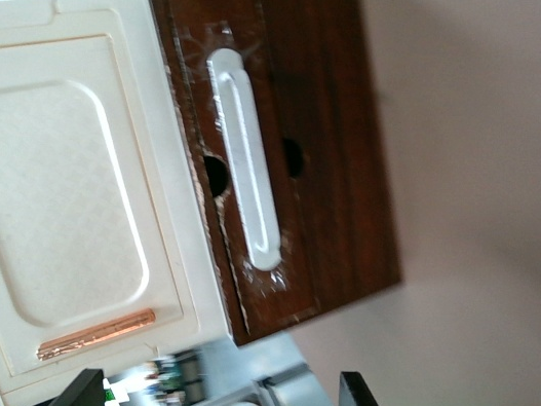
Question: how far ahead of the gripper tips is the long white bar handle along its axis
Tell me briefly.
Answer: 22.6 centimetres from the fingertips.

Question: Checking alignment with the long white bar handle: does the arm go left or right? Tell me briefly.
Answer: Right, as far as I can tell.

